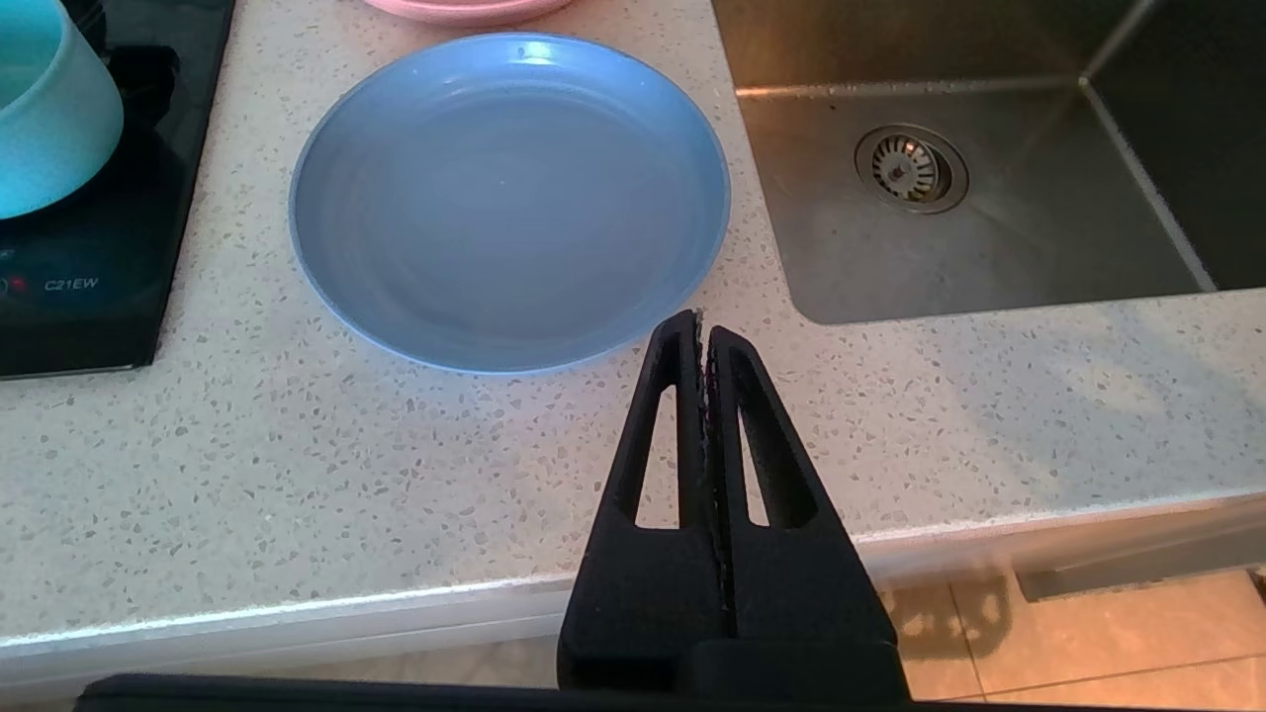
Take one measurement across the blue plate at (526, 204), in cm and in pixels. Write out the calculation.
Actual size ≈ 19.1 cm
Opposite edges: (288, 204), (729, 204)
Apparent size = 729 − 288 = 441 px
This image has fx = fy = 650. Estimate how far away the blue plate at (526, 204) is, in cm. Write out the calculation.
Depth = focal length × actual size ÷ apparent size = 650 × 19.1 ÷ 441 = 28.2 cm
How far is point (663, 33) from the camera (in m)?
0.372
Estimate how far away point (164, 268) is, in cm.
27.3
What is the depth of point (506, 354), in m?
0.258
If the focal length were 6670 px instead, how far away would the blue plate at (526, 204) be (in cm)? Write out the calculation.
Depth = focal length × actual size ÷ apparent size = 6670 × 19.1 ÷ 441 = 288.9 cm
